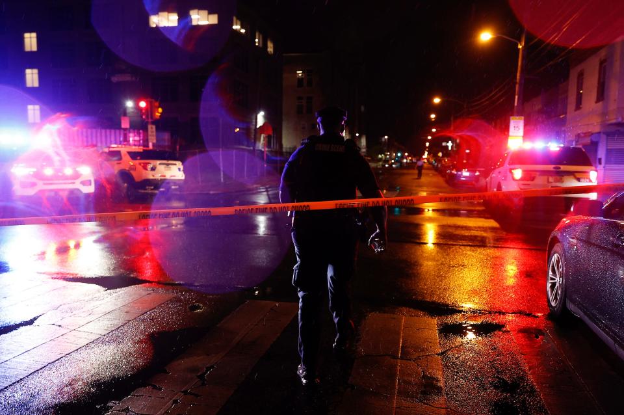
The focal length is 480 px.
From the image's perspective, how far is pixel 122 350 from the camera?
4082 mm

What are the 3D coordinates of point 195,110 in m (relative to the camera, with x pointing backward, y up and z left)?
(-39.59, 7.91, 9.51)

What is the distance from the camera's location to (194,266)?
7129 millimetres

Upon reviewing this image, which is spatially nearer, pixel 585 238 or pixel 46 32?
pixel 585 238

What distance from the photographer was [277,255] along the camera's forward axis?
795 cm

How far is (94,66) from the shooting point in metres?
42.8

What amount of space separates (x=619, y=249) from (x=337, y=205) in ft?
6.80

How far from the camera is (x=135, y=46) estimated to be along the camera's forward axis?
39.8 metres

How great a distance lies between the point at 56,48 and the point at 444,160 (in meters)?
45.7

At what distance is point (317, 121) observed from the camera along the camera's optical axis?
12.3 ft

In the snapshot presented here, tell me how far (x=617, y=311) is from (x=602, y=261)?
0.45 meters

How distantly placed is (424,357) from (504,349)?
2.48 feet

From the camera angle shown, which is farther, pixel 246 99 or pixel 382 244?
pixel 246 99

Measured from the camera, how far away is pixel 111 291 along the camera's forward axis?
19.2 feet

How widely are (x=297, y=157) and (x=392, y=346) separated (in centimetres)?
186

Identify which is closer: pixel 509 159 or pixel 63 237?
pixel 63 237

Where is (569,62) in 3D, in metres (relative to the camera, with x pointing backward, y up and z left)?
(-26.58, 7.99, -14.18)

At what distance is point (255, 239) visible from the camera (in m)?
9.51

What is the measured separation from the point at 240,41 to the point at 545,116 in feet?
77.5

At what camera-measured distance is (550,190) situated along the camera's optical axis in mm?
4879

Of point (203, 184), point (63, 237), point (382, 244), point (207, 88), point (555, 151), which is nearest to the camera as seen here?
point (382, 244)

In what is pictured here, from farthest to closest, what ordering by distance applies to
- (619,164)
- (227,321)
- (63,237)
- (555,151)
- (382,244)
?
(619,164) → (555,151) → (63,237) → (227,321) → (382,244)

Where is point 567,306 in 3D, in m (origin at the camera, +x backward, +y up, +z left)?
(-4.54, -0.93, -2.40)
